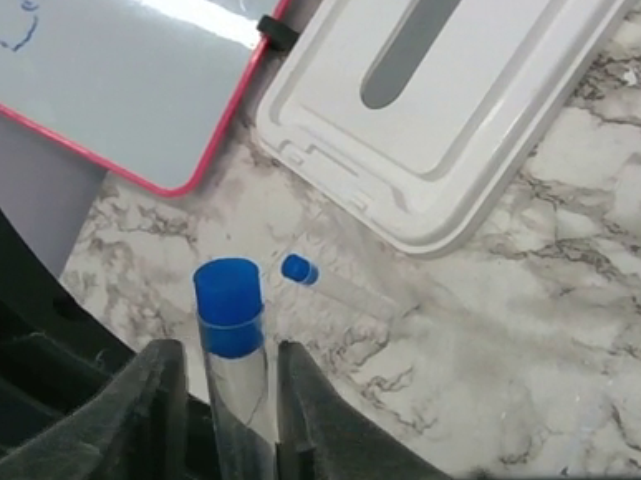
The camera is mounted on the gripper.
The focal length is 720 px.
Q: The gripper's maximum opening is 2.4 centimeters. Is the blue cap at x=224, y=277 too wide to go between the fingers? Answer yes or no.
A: no
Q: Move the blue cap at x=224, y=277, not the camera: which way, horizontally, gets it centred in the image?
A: right
